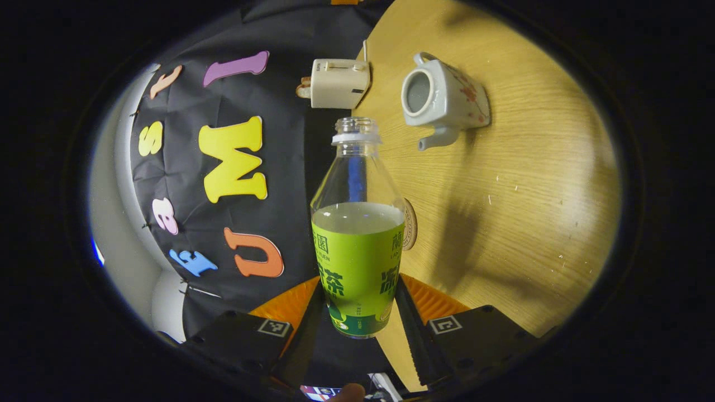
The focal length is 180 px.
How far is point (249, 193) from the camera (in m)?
0.55
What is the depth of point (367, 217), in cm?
9.0
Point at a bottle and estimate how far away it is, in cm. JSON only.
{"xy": [358, 201], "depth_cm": 9.1}
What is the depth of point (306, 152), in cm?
55.1
